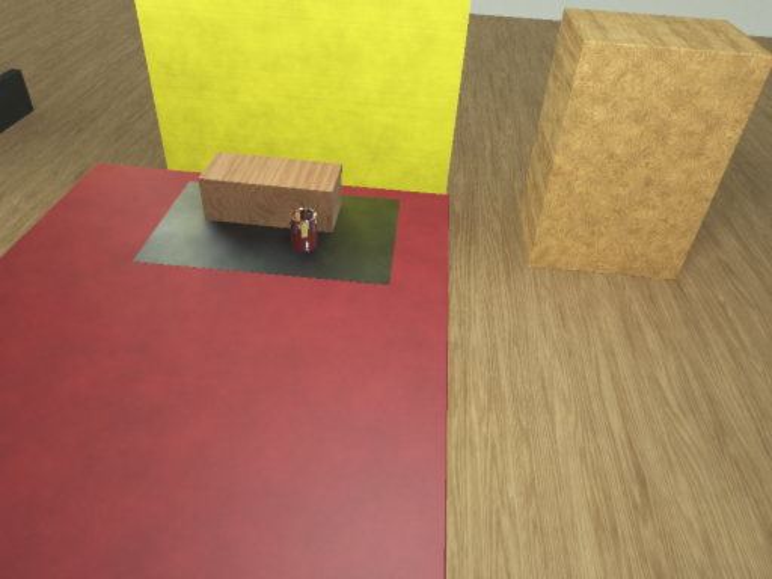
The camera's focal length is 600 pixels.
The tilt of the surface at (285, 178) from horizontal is 1°.
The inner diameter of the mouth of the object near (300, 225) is 3.4 cm.
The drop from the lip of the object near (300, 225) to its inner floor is 5.2 cm.
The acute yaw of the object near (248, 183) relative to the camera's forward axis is 86°.
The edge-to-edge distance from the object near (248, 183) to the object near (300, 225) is 2.0 cm.
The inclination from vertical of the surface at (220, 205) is 0°.
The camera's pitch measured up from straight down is 51°.
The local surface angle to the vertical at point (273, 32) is 0°.
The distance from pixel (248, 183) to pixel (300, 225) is 11.8 cm.
